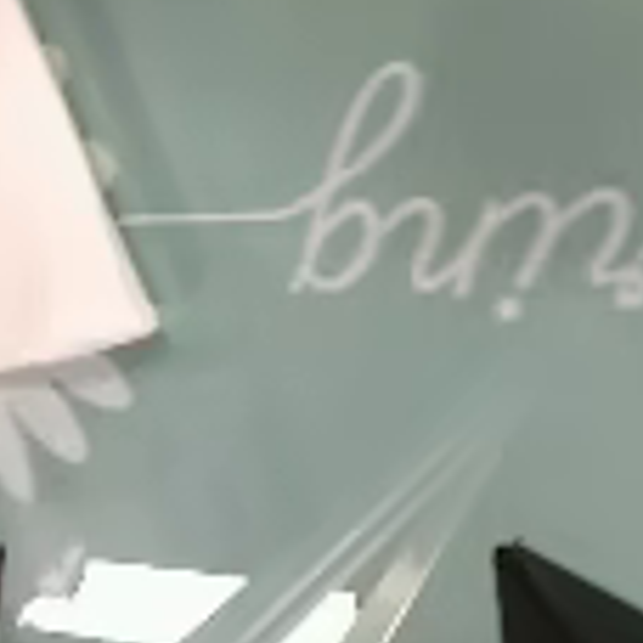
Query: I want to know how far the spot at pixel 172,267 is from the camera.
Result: Approx. 0.240 meters
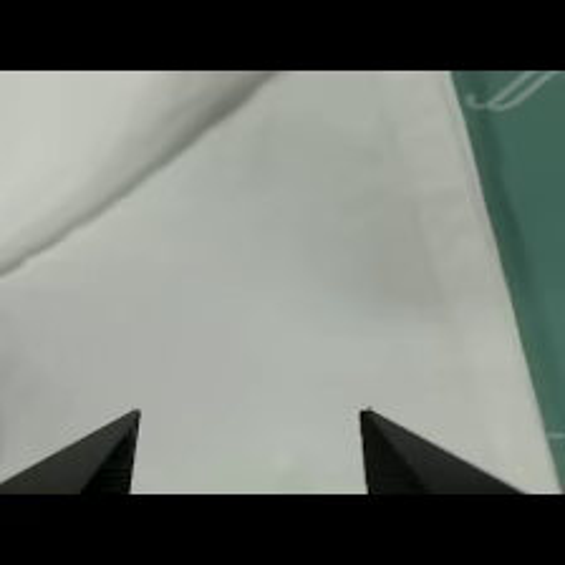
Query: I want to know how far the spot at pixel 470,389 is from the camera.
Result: Approx. 0.217 meters
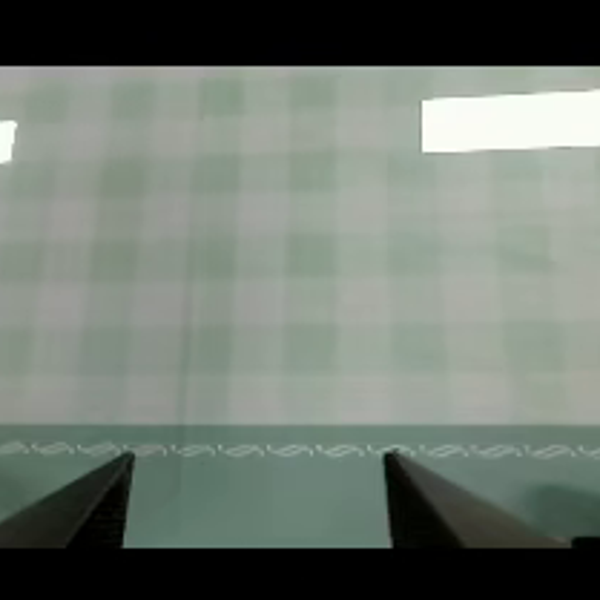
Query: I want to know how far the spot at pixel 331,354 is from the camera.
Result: Approx. 0.486 meters
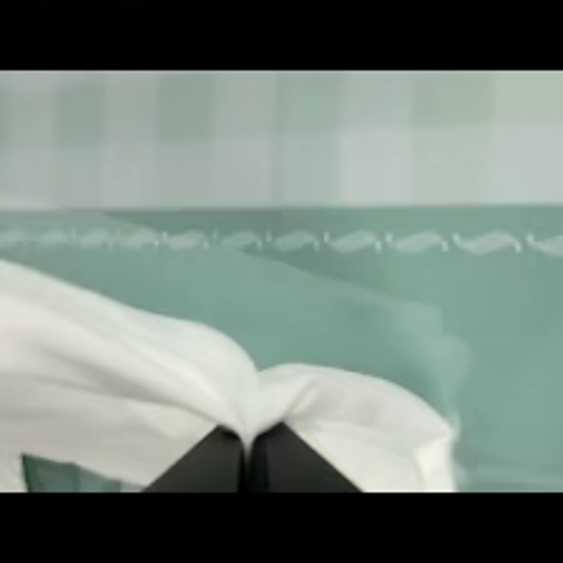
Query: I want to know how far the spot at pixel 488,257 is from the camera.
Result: Approx. 0.309 meters
